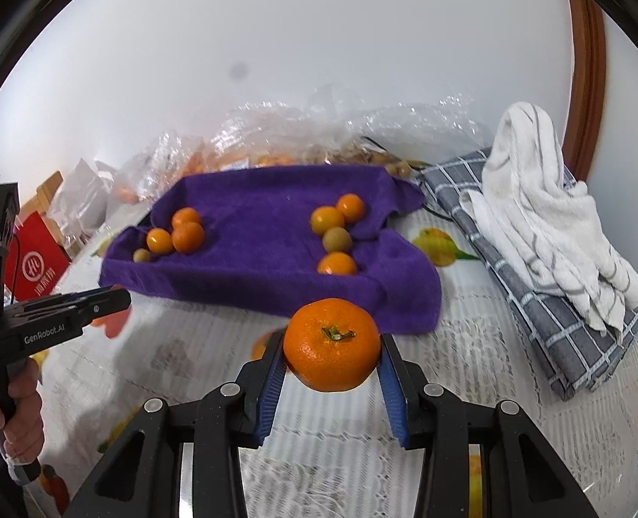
Taking depth into account, the white striped towel at (548, 205) and the grey checked cloth at (552, 307) are 9.2cm apart.
Between pixel (357, 229) and the grey checked cloth at (552, 307), the one that lies farther from the camera is pixel (357, 229).
The estimated depth of the orange at (332, 344) from the camera is 9.6cm.
